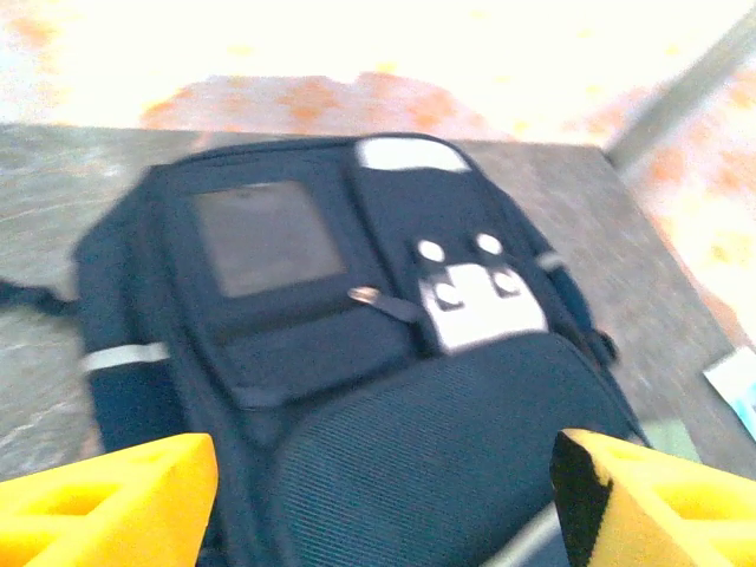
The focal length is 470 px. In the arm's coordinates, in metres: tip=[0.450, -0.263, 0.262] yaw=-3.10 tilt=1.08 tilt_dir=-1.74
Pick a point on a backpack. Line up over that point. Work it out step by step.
Backpack: at (356, 354)
Where the gripper would land: (264, 532)
Offset right in the picture ≈ 0.046 m
Offset up in the picture ≈ 0.102 m
Picture right, in the arm's axes = (cos(yaw), sin(yaw)) = (cos(-3.10), sin(-3.10)) = (-0.999, -0.042)
Picture up, in the arm's axes = (-sin(yaw), cos(yaw)) = (0.042, -0.999)
Move = offset right × picture right + offset up × picture up = 0.046 × (-0.999, -0.042) + 0.102 × (0.042, -0.999) = (-0.042, -0.104) m
Goal = tip + move = (0.450, -0.263) + (-0.042, -0.104) = (0.408, -0.367) m
Length of the move = √((-0.042)² + (-0.104)²) = 0.112 m
Already lined up (within 0.02 m)? 0.112 ≥ 0.02, so no
